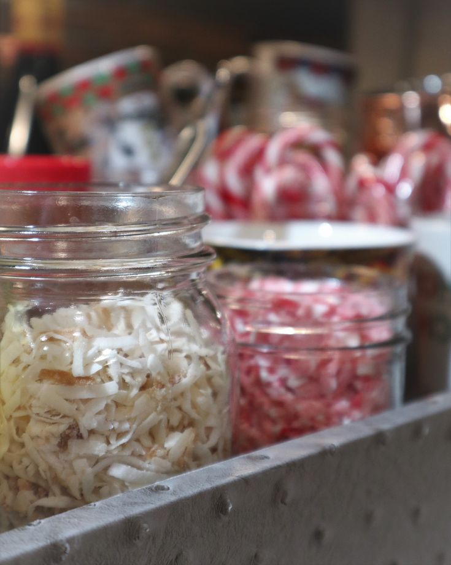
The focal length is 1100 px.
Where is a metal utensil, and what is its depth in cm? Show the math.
Pixel: (23, 116)
Edges: (15, 156), (30, 74)
Size in the image = √((30 - 15)² + (156 - 74)²) = 83 px
Physical size ≈ 4.9 cm
Depth = focal length · physical size / size in the image = 1100 · 4.9 / 83 = 64.9 cm
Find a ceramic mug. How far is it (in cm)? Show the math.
Pixel: (114, 114)
Edges: (38, 93), (177, 131)
Size in the image = √((177 - 38)² + (131 - 93)²) = 144 px
Physical size ≈ 7.8 cm
Depth = focal length · physical size / size in the image = 1100 · 7.8 / 144 = 59.6 cm
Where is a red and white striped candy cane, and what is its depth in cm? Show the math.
Pixel: (298, 175)
Edges: (267, 218), (327, 134)
Size in the image = √((327 - 267)² + (218 - 134)²) = 103 px
Physical size ≈ 5.4 cm
Depth = focal length · physical size / size in the image = 1100 · 5.4 / 103 = 57.7 cm
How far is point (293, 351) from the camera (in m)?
0.422
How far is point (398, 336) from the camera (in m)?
0.441
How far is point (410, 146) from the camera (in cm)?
59.0
